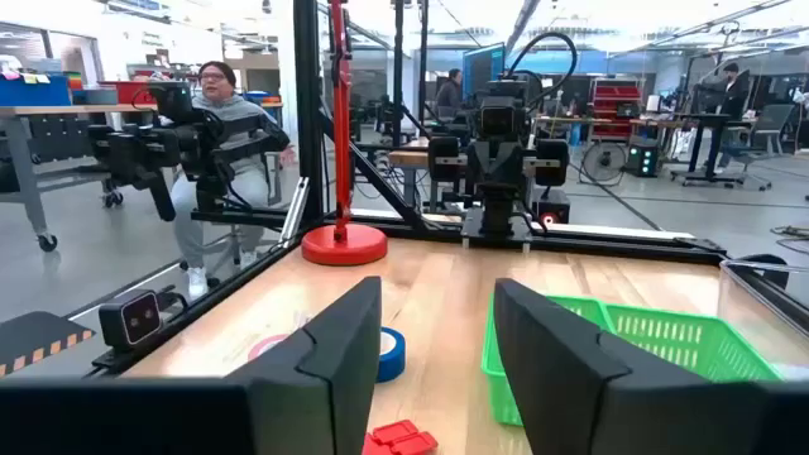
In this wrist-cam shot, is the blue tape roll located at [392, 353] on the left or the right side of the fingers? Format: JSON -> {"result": "left"}
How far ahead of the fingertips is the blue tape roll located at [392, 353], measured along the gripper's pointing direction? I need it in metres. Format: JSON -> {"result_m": 0.229}
